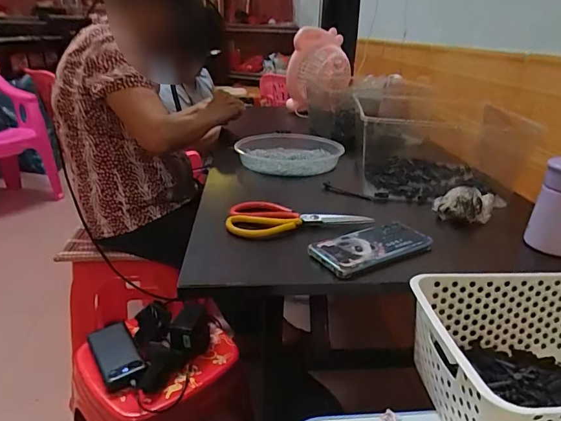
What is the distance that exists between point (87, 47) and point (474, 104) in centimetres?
97.1

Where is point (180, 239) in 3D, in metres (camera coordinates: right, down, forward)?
(-0.245, 0.070, 1.030)

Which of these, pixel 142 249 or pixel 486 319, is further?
pixel 142 249

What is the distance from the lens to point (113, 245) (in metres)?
1.067

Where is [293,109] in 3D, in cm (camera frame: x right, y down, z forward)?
(4.9, -37.8, 156.7)

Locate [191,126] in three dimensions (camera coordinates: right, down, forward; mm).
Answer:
(-205, -193, 968)

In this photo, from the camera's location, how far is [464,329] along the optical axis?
20.60 inches

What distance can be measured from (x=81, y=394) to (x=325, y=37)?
134.4cm

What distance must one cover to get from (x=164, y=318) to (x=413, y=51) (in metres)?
1.157

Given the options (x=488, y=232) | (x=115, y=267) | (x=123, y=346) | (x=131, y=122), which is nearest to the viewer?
(x=488, y=232)

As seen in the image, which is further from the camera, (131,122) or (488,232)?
(131,122)

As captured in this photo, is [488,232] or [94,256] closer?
[488,232]

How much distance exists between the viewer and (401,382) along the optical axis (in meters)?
0.702

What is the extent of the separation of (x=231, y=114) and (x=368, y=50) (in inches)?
36.97

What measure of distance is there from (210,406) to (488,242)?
583mm

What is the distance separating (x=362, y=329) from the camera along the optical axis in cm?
70.3

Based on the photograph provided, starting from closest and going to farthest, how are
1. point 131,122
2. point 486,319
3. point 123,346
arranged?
point 486,319 → point 123,346 → point 131,122

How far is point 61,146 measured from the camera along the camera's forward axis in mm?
1088

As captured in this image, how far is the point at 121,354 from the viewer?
2.579 feet

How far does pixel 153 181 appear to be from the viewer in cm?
106.1

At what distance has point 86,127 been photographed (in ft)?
3.419

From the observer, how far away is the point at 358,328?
2.313 feet

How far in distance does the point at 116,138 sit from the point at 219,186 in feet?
1.171
